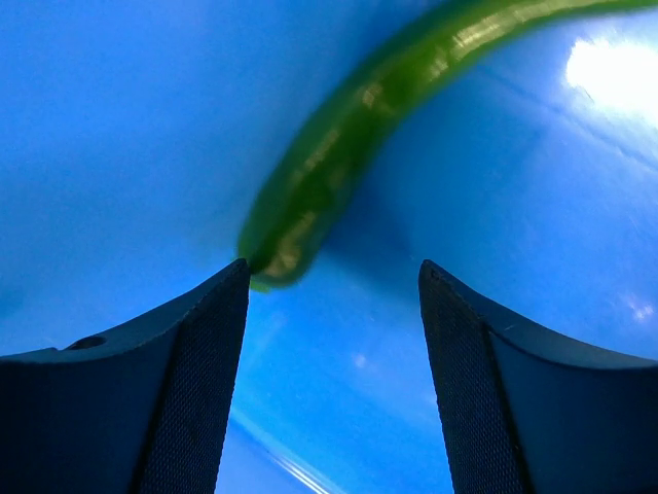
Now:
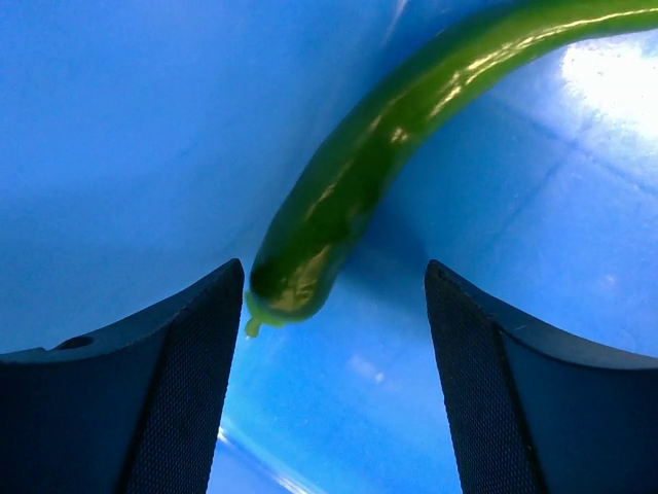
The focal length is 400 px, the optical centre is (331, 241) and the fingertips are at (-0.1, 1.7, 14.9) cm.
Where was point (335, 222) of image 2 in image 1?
[322, 190]
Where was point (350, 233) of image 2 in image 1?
[334, 202]
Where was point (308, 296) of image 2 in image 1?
[294, 263]
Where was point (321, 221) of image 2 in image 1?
[308, 188]
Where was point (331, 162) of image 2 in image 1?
[317, 134]
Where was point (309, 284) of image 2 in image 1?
[294, 251]
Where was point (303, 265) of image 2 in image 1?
[288, 232]
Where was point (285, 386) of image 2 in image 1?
[278, 363]
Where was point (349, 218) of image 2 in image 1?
[333, 188]
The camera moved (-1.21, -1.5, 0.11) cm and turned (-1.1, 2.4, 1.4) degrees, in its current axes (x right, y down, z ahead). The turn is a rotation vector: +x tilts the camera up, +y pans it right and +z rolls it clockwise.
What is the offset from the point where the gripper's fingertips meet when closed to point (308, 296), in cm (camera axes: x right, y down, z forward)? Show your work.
In image 1: (294, 263)
Lens distortion: small
Corrected for the turn = (294, 263) rotated by (1.1, -2.4, -1.4) degrees = (278, 256)
Shift in y = 256 - 296 = -40 px
Pixels from centre = 256 - 241 = 15 px
Depth = (focal length × move down - pixels from centre × move ahead) / shift = (400 × (-1.5) - 15 × 0.11) / (-40) = (-600 - 1.65) / (-40) = -601.65 / (-40) = 15.0 cm
Right of the camera = (x - centre x) × depth / focal length = (308 - 331) × 15.0 / 400 = -0.9 cm
Down from the camera = (y - centre y) × depth / focal length = (296 - 241) × 15.0 / 400 = 2.1 cm
Offset = (right, down, depth) - fingertips = (-0.9, 2.1, 15.0) - (-0.1, 1.7, 14.9) = (-0.8, 0.4, 0.1) cm
Between the fingers? yes
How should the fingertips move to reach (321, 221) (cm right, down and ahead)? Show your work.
In image 1: (308, 188)
Lens distortion: small
Corrected for the turn = (308, 188) rotated by (1.1, -2.4, -1.4) degrees = (290, 181)
Shift in y = 181 - 221 = -40 px
Pixels from centre = 181 - 241 = -60 px
Depth = (focal length × move down - pixels from centre × move ahead) / shift = (400 × (-1.5) - (-60) × 0.11) / (-40) = (-600 - (-6.6)) / (-40) = -593.4 / (-40) = 14.8 cm
Right of the camera = (x - centre x) × depth / focal length = (321 - 331) × 14.8 / 400 = -0.4 cm
Down from the camera = (y - centre y) × depth / focal length = (221 - 241) × 14.8 / 400 = -0.7 cm
Offset = (right, down, depth) - fingertips = (-0.4, -0.7, 14.8) - (-0.1, 1.7, 14.9) = (-0.3, -2.4, -0.1) cm
Between the fingers? no
